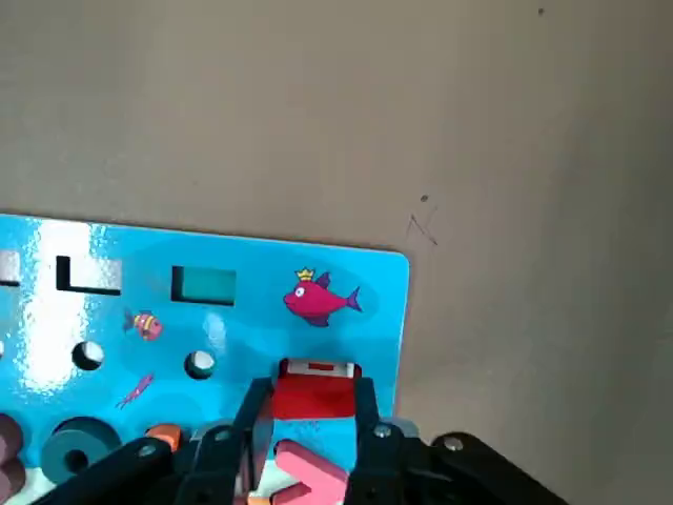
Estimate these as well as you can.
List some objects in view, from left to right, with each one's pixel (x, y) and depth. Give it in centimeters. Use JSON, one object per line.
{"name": "blue puzzle board", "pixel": [137, 360], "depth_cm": 17.6}
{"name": "orange piece", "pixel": [170, 433], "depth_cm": 17.6}

